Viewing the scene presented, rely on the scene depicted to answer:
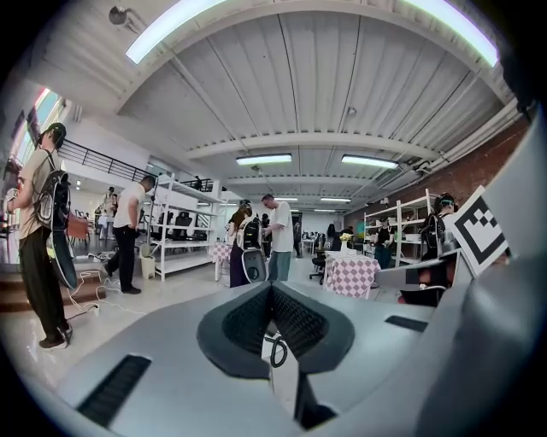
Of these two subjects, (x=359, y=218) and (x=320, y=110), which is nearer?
(x=320, y=110)

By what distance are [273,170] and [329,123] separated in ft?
7.378

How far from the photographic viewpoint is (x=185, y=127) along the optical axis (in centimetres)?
195.8

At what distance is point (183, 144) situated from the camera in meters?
2.518

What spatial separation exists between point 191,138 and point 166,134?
0.601 m

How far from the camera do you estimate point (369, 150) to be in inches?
87.18

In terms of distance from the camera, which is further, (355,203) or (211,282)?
(355,203)

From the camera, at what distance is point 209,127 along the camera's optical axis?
203.6 cm

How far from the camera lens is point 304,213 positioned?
18.930 feet

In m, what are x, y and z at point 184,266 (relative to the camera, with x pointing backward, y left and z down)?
(-2.368, 1.821, 0.985)

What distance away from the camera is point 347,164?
295.3 cm

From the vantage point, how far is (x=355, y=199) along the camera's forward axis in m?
4.958

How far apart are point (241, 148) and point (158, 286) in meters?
3.000

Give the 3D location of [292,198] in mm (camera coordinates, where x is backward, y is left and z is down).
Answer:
(-5445, -971, -949)

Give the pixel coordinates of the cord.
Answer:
(275, 352)

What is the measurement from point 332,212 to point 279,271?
4.519 m

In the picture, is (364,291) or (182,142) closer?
(364,291)

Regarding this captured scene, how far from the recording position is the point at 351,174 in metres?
3.458
